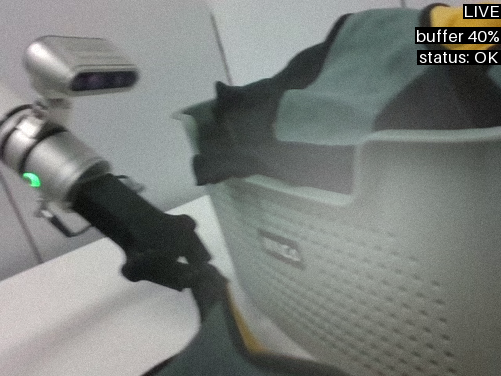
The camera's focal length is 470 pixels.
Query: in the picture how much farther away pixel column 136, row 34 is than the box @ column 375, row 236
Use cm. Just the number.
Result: 53.0
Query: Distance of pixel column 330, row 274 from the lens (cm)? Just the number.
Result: 29.6
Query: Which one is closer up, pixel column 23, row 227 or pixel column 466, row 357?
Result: pixel column 466, row 357
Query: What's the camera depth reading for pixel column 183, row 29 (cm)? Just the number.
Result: 80.6
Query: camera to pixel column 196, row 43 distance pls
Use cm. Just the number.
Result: 82.1
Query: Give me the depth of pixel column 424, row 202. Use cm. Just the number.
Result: 20.9
